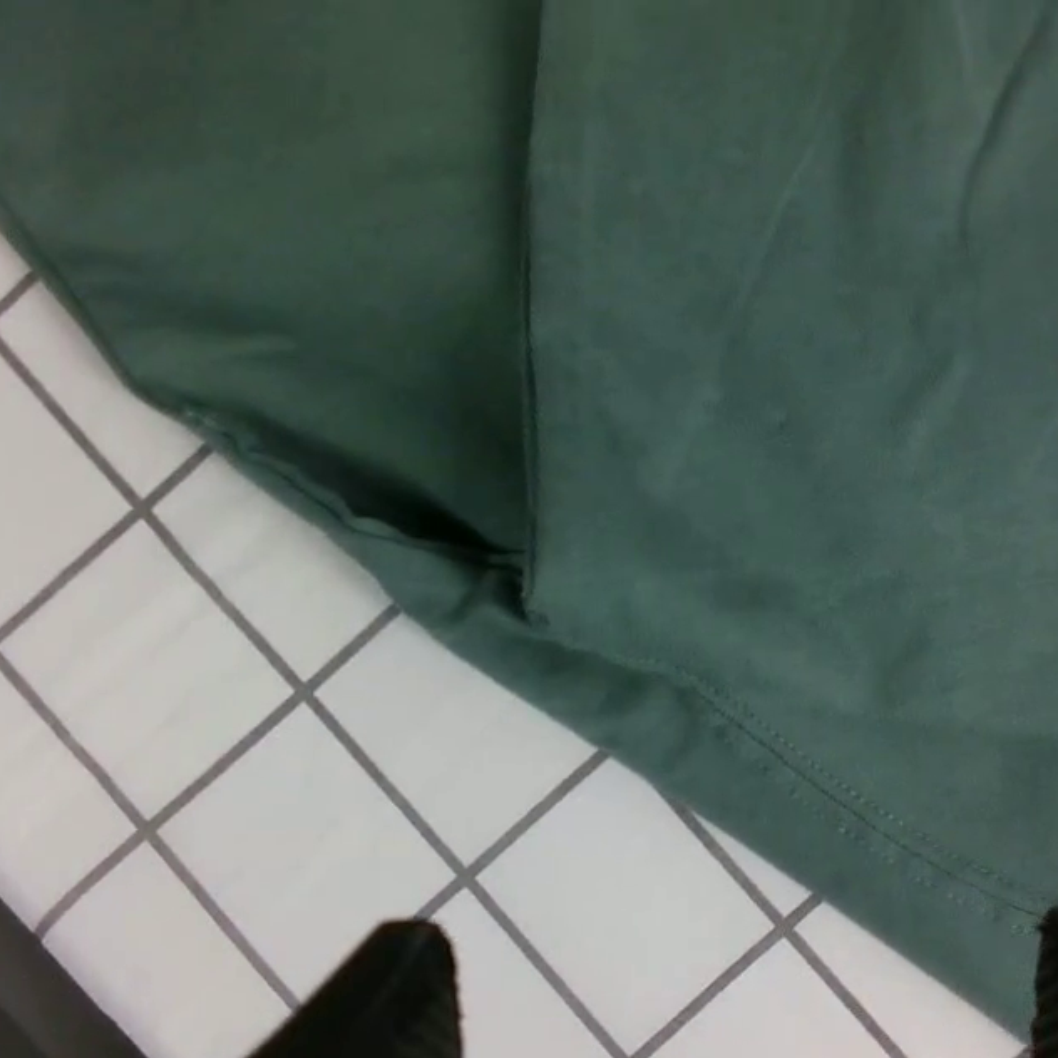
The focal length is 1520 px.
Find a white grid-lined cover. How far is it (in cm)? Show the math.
Location: (92, 668)
Endpoints: (27, 920), (344, 560)
Size in the image = √((344 − 27)² + (920 − 560)²) = 480 px
Physical size ≈ 9.6 cm
Distance = focal length × physical size ÷ size in the image = 1520 × 9.6 ÷ 480 = 30.4 cm
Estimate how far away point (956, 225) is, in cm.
28.7
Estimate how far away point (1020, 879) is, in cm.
28.6
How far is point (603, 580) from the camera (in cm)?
28.8
